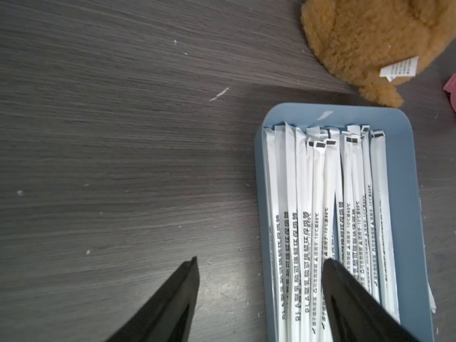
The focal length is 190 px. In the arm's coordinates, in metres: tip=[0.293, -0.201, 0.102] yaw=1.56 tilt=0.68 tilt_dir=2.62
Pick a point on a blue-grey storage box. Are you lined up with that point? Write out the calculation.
Blue-grey storage box: at (300, 114)
Spot straight below the gripper: (220, 233)
Gap right in the picture ≈ 0.069 m
Gap up in the picture ≈ 0.105 m
Picture right, in the arm's axes = (cos(yaw), sin(yaw)) = (cos(1.56), sin(1.56)) = (0.011, 1.000)
Picture up, in the arm's axes = (-sin(yaw), cos(yaw)) = (-1.000, 0.011)
Move = gap right × picture right + gap up × picture up = 0.069 × (0.011, 1.000) + 0.105 × (-1.000, 0.011) = (-0.104, 0.070) m
Target = tip + move = (0.293, -0.201) + (-0.104, 0.070) = (0.189, -0.131) m
Distance to move = √((-0.104)² + 0.070²) = 0.125 m
Lined up (within 0.02 m)? 0.125 ≥ 0.02, so no
